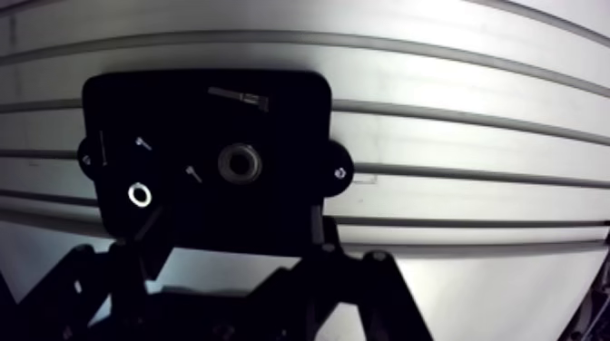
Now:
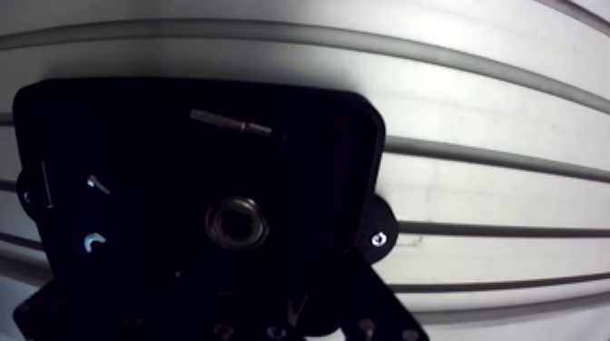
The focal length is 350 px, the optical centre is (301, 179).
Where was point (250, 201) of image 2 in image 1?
[249, 147]
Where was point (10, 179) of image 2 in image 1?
[71, 149]
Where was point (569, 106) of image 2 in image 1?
[488, 71]
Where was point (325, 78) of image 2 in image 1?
[294, 64]
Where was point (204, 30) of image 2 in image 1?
[215, 37]
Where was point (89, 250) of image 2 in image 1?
[133, 197]
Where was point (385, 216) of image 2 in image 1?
[343, 156]
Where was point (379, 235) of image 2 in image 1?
[340, 170]
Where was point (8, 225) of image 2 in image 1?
[65, 187]
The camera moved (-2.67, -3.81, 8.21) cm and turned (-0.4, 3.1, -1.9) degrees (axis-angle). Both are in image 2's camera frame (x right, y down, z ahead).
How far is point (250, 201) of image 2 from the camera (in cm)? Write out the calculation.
Match in image 1: (249, 147)
Lens distortion: small
Corrected for the turn = (249, 147) rotated by (0.4, -3.1, 1.9) degrees = (231, 142)
Shift in y = 142 - 201 = -59 px
Pixels from centre = 142 - 179 = -37 px
Depth = (focal length · move down - pixels from centre · move ahead) / shift = (350 · (-3.81) - (-37) · 8.21) / (-59) = (-1333.5 - (-303.77)) / (-59) = -1029.73 / (-59) = 17.5 cm
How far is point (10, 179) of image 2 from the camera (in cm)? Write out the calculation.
Match in image 1: (71, 149)
Lens distortion: too large to triangulate
Depth by eye ≈ 18.1 cm
